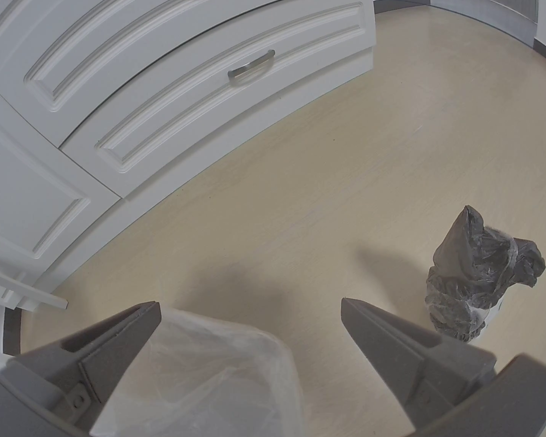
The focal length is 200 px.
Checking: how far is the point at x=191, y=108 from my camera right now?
approximately 33 cm
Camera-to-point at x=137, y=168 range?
approximately 35 cm
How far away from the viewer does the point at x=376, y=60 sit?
approximately 51 cm
